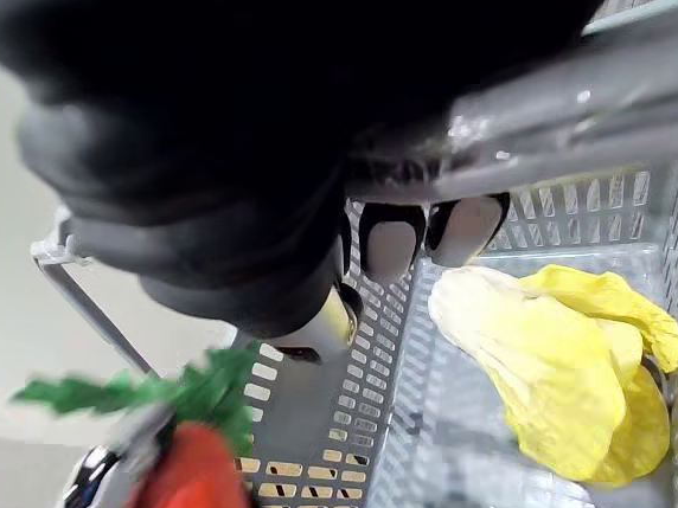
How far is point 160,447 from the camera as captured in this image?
85 mm

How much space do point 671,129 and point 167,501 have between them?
0.393 ft

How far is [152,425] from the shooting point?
85 mm

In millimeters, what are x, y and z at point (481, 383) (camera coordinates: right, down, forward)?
(123, 112, 313)

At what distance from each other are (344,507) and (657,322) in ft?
0.820

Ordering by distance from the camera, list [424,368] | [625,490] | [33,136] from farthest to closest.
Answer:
[424,368], [625,490], [33,136]

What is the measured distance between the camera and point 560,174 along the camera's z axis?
0.064m

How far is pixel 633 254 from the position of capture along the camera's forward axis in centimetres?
30.0

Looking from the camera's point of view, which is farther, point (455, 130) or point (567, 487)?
point (567, 487)

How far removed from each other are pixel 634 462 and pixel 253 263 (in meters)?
0.277

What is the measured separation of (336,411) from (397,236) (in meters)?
0.218

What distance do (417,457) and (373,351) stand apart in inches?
3.76

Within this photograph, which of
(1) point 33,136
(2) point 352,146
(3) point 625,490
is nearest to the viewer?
(1) point 33,136

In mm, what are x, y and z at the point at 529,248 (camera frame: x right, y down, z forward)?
(177, -5, 345)

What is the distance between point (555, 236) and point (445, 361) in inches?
5.80

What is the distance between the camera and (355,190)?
7.4cm

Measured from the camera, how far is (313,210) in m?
0.064

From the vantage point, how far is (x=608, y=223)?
297 millimetres

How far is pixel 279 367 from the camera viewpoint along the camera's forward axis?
230mm

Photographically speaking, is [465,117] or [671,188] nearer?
[465,117]

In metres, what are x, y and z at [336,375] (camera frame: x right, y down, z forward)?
(-0.002, 0.096, 0.278)

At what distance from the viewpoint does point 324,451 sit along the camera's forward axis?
263mm

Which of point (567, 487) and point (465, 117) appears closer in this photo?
point (465, 117)
